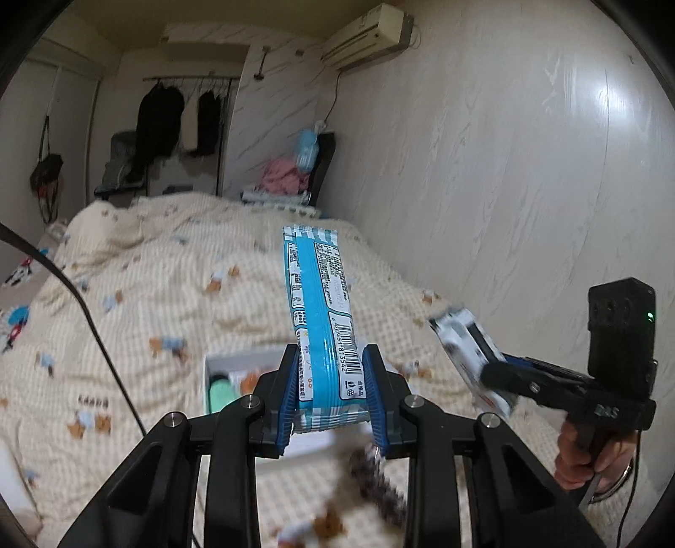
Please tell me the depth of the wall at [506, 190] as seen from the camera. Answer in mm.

567 millimeters

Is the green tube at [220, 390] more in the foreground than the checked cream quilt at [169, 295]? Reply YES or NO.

YES

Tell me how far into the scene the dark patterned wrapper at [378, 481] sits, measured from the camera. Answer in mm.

203 millimeters

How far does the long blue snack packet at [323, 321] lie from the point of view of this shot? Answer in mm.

121 millimeters

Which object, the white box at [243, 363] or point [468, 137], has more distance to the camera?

Point [468, 137]

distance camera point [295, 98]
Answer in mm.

1642 millimeters

